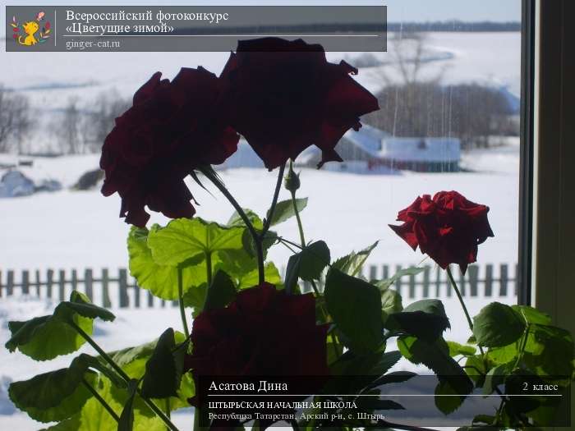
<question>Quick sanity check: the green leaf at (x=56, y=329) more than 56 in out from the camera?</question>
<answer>No.</answer>
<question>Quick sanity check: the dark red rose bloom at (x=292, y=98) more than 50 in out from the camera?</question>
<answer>No.</answer>
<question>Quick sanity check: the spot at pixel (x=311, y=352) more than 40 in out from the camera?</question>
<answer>No.</answer>
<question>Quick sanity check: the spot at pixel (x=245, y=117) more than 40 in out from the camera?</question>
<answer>No.</answer>
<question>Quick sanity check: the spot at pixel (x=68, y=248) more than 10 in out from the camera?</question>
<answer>Yes.</answer>
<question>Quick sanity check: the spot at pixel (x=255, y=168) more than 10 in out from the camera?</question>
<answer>Yes.</answer>
